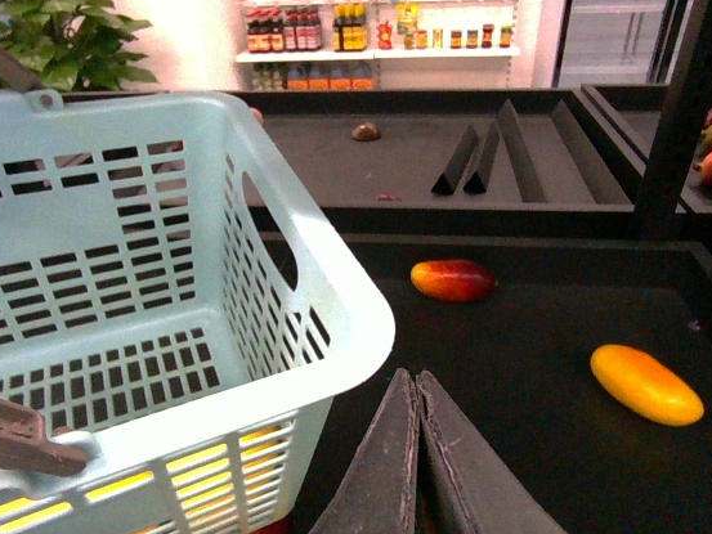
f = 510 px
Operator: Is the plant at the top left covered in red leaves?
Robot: No, its leaves are green.
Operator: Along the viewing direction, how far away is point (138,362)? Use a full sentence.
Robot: In this image, the depth of point (138,362) is roughly 43.6 cm.
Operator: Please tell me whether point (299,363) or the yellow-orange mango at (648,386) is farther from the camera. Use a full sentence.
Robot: Between point (299,363) and the yellow-orange mango at (648,386), the greater distance from the camera belongs to the yellow-orange mango at (648,386).
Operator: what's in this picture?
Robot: A pale slotted plastic basket and a gripper in front of dark produce bins holding a few pieces of fruit, with stocked store shelves behind.
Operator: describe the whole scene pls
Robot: It looks like a grocery-style setup with black display bins, mostly empty apart from a few red, orange and yellow fruits. A light-colored plastic basket takes up the left side, and dark gripper fingers reach in from the bottom. Behind the bins are white shelves with bottles and jars, plus a leafy green plant at the upper left.
